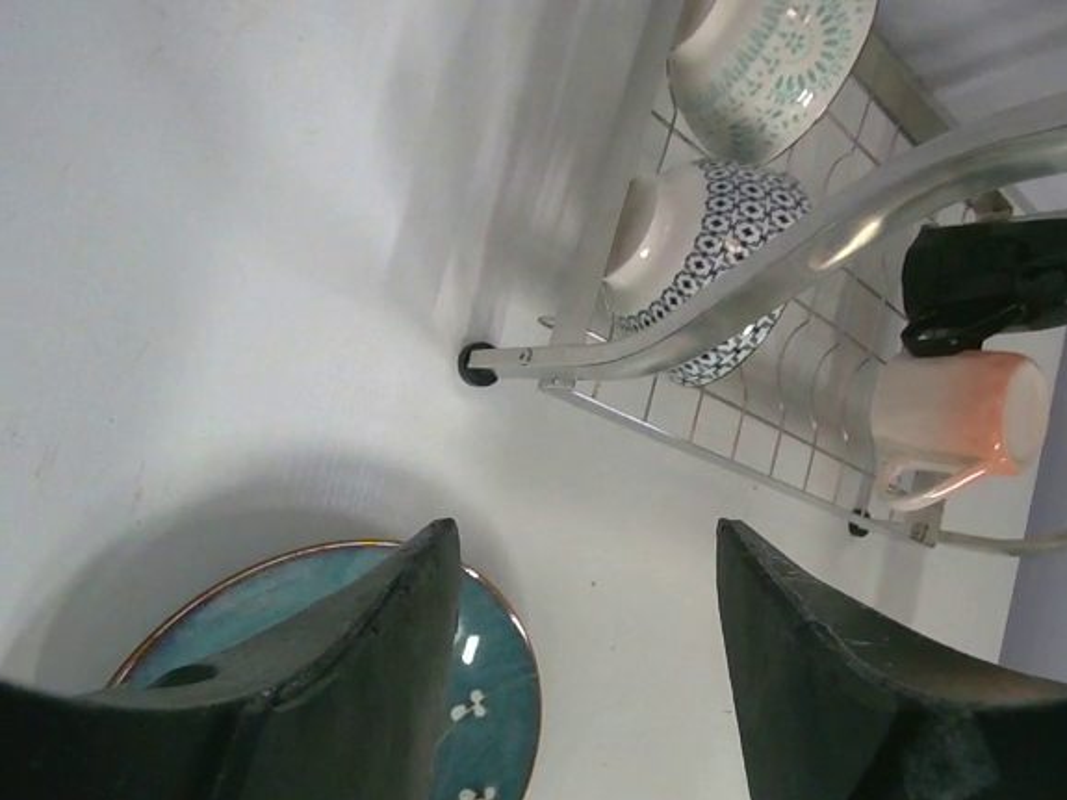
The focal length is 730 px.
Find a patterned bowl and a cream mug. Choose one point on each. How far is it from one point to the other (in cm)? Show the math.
Patterned bowl: pixel (759, 65), depth ~ 32.7 cm
Cream mug: pixel (965, 416), depth ~ 47.0 cm
Difference across the image ~ 22.7 cm
Depth difference = 47.0 - 32.7 = 14.3 cm
Straight-line distance = sqrt(difference across the image**2 + depth difference**2) = sqrt(22.7**2 + 14.3**2) = 26.8 cm
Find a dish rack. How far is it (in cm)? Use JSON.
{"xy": [882, 167], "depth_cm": 20.1}
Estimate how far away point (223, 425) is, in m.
0.31
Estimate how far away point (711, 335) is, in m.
0.25
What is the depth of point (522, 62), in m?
0.39
